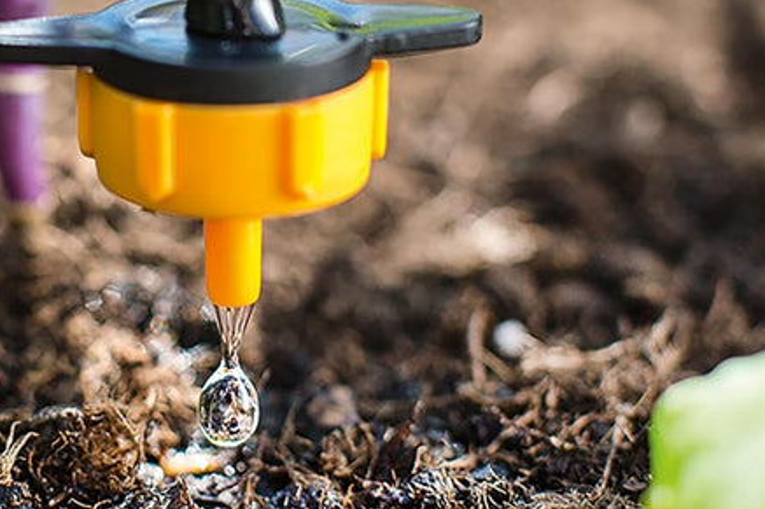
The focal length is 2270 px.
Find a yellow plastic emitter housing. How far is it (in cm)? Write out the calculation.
Pixel: (233, 161)
Opposite edges: (86, 154), (384, 151)
Apparent size = sqrt((384 - 86)**2 + (154 - 151)**2) = 298 px
Physical size ~ 2.1 cm
Distance from the camera = focal length * physical size / apparent size = 2270 * 2.1 / 298 = 16.0 cm
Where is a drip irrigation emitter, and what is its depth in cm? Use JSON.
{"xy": [231, 35], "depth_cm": 16.0}
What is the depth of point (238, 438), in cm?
18.4
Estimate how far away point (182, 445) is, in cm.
19.0
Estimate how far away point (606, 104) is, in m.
0.28
